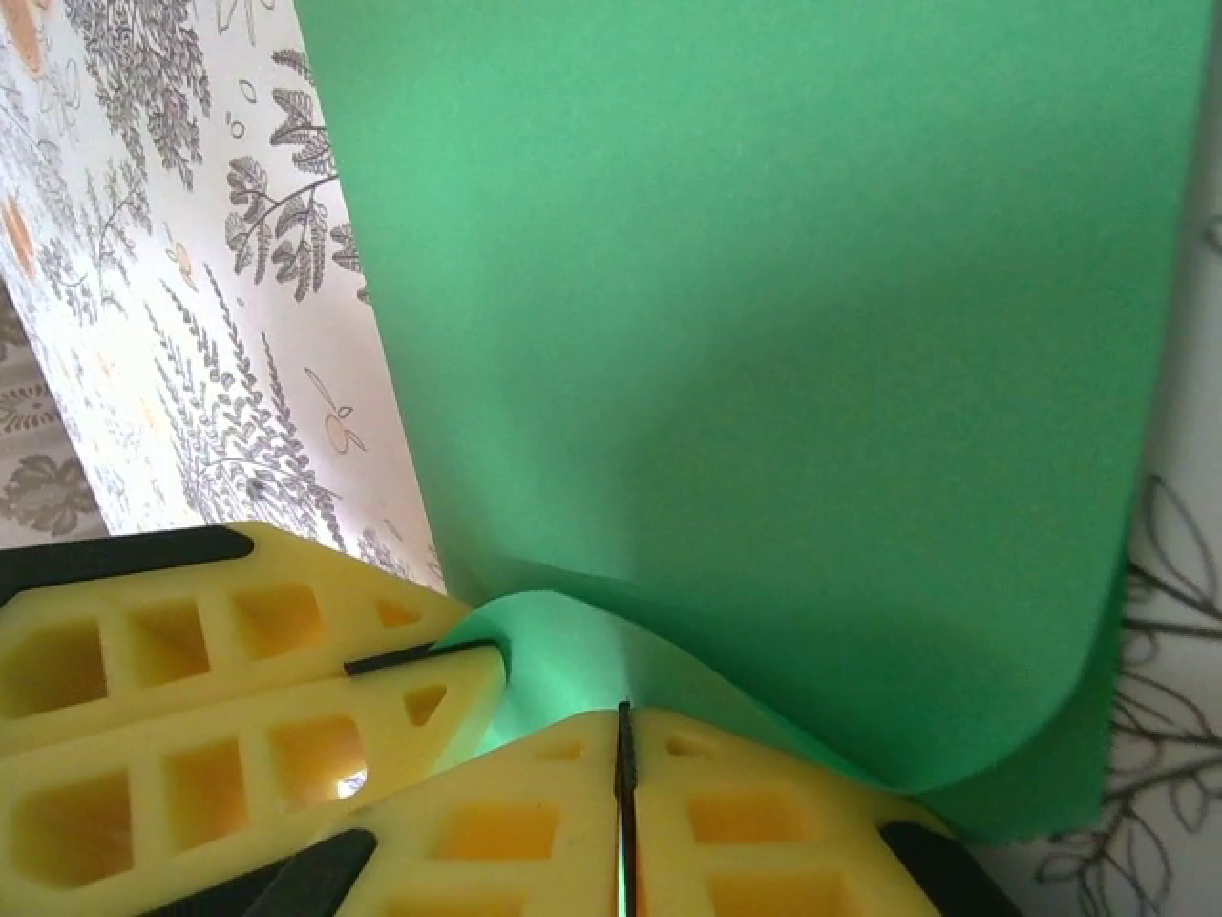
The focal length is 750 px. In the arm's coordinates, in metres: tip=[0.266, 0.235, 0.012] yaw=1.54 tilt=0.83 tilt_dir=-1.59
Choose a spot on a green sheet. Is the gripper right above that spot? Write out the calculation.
Green sheet: pixel (770, 300)
Going straight down, the gripper lands at: (640, 732)
Offset right in the picture ≈ 0.015 m
Offset up in the picture ≈ 0.058 m
Picture right, in the arm's axes = (cos(yaw), sin(yaw)) = (cos(1.54), sin(1.54)) = (0.031, 1.000)
Picture up, in the arm's axes = (-sin(yaw), cos(yaw)) = (-1.000, 0.031)
Move = offset right × picture right + offset up × picture up = 0.015 × (0.031, 1.000) + 0.058 × (-1.000, 0.031) = (-0.058, 0.017) m
New position = tip + move = (0.266, 0.235) + (-0.058, 0.017) = (0.208, 0.252) m
Length of the move = √((-0.058)² + 0.017²) = 0.060 m
Lined up (within 0.02 m)? 0.060 ≥ 0.02, so no
